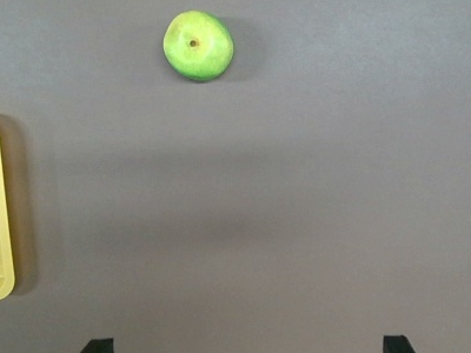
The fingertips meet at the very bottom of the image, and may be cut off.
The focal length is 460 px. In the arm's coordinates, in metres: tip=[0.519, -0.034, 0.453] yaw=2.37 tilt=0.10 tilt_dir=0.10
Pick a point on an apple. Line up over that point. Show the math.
Apple: at (199, 47)
Going straight down, the gripper lands at: (289, 160)
Gap right in the picture ≈ -0.101 m
Gap up in the picture ≈ 0.141 m
Picture right, in the arm's axes = (cos(yaw), sin(yaw)) = (cos(2.37), sin(2.37)) = (-0.717, 0.697)
Picture up, in the arm's axes = (-sin(yaw), cos(yaw)) = (-0.697, -0.717)
Move = gap right × picture right + gap up × picture up = -0.101 × (-0.717, 0.697) + 0.141 × (-0.697, -0.717) = (-0.026, -0.171) m
Goal = tip + move = (0.519, -0.034) + (-0.026, -0.171) = (0.493, -0.205) m
Length of the move = √((-0.026)² + (-0.171)²) = 0.173 m
Lined up to begin with (within 0.02 m)? 0.173 ≥ 0.02, so no
